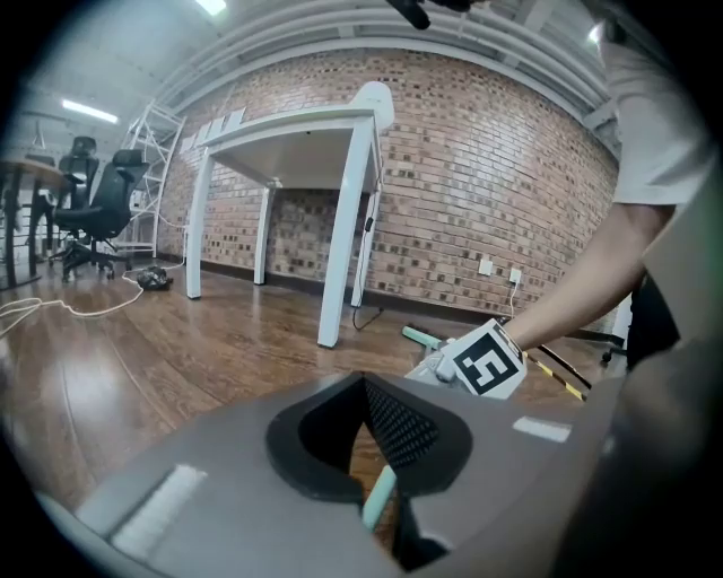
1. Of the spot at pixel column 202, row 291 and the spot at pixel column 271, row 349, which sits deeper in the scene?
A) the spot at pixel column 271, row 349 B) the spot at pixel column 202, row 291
B
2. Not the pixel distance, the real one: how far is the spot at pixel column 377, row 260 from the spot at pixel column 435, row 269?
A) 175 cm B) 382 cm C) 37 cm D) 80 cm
C
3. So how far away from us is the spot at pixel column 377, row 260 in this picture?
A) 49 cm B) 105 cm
B
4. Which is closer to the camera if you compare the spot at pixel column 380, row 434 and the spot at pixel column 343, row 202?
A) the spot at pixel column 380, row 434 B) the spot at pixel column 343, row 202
A
